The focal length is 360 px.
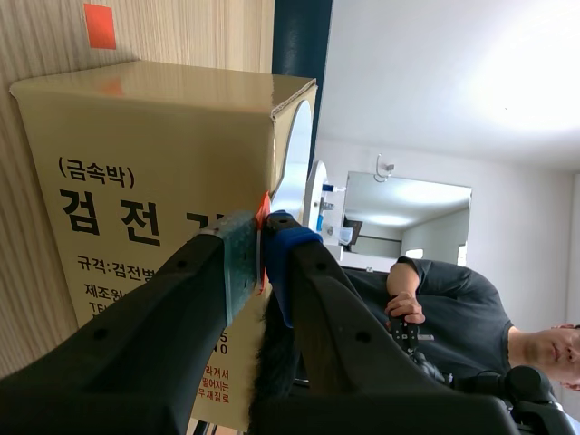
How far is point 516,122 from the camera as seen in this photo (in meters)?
1.99

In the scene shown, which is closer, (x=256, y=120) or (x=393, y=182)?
(x=256, y=120)

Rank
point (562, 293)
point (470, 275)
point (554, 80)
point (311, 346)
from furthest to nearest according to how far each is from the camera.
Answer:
point (562, 293), point (554, 80), point (470, 275), point (311, 346)

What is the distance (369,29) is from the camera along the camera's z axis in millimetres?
1458

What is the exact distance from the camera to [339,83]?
1917 millimetres

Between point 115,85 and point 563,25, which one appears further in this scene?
point 563,25

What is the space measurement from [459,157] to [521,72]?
109.5cm

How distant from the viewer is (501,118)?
1970mm

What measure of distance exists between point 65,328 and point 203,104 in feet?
0.47

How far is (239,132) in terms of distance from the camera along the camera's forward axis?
0.11 meters

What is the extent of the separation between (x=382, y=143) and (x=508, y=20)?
135.1 cm

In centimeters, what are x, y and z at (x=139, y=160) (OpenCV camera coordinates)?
(-5.5, -1.9, 12.5)

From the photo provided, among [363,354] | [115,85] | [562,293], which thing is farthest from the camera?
[562,293]

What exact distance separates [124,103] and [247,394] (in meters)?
0.14

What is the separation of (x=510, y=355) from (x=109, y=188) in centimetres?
130.0

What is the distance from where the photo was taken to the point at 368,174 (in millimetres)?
2678

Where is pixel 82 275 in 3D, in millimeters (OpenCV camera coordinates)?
(-95, 27, 157)

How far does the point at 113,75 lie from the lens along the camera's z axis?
15.4 centimetres

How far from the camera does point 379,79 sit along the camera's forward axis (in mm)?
1813

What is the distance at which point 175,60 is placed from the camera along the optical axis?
247 mm

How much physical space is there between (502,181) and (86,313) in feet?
9.46

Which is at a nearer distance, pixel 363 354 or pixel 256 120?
pixel 363 354

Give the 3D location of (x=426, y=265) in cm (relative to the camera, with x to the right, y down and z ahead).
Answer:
(42.8, 16.5, 115.4)
